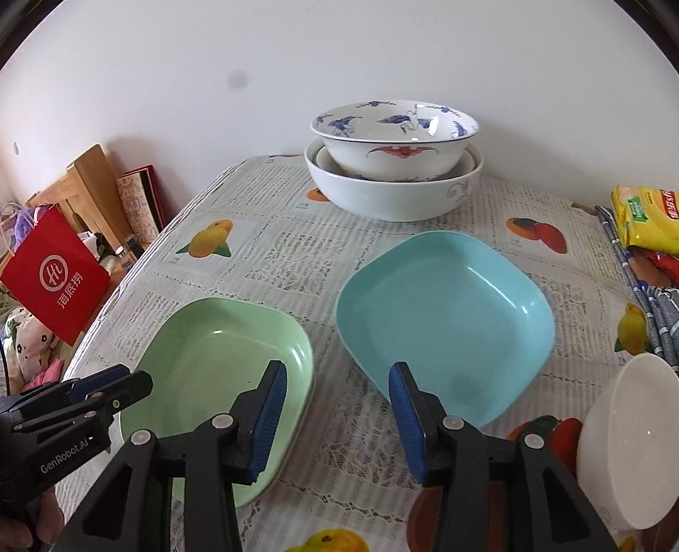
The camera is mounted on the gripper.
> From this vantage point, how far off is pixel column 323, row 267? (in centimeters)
26.0 cm
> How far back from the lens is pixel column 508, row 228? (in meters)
0.274 m
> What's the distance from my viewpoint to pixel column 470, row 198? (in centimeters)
32.1 cm
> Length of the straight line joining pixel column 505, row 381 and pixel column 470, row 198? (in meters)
0.239 m
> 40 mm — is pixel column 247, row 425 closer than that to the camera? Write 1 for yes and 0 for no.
0
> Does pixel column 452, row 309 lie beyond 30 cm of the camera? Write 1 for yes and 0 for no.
0
